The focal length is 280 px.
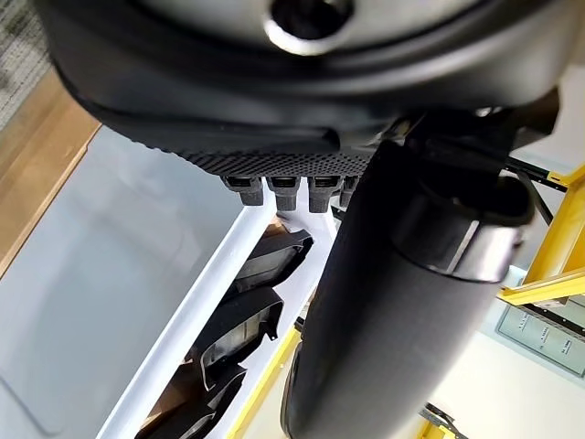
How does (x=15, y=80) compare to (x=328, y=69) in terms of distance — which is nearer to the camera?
(x=328, y=69)

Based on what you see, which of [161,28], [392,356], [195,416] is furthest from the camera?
[195,416]

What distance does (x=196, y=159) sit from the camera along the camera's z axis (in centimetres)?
8.2

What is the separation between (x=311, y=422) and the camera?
77 millimetres

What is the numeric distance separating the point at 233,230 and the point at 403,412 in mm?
231

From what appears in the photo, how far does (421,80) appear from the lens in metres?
0.043

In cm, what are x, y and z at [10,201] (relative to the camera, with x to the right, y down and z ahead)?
(-43.9, -4.7, 40.5)

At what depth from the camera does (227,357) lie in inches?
18.69

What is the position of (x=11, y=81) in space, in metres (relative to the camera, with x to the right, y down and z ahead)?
(-0.449, -0.230, 0.408)

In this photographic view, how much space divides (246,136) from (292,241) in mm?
395

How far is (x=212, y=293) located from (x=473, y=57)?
0.263m

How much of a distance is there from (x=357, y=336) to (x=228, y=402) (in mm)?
553

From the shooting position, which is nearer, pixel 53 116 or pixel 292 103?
pixel 292 103

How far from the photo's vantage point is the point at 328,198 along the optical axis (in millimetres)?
137

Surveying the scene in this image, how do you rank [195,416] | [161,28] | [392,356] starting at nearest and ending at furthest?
1. [161,28]
2. [392,356]
3. [195,416]

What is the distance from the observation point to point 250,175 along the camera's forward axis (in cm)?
9.7

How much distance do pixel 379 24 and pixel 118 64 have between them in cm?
4.1

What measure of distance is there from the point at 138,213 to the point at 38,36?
0.354 meters

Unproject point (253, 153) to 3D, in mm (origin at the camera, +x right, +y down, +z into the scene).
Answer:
(-12, -19, 65)

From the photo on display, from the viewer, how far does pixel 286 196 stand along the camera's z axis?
14.2 centimetres

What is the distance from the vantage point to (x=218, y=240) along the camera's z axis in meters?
0.284

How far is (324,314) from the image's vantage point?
0.066 meters

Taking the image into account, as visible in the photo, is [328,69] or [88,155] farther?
[88,155]
